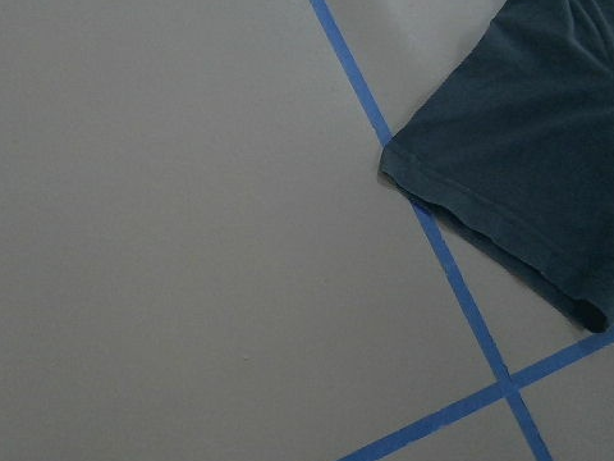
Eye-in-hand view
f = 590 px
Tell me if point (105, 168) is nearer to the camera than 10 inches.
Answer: No.
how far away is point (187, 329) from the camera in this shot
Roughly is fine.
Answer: 14 inches.
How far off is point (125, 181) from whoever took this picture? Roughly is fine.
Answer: 15 inches.
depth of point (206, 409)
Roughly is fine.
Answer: 14 inches.
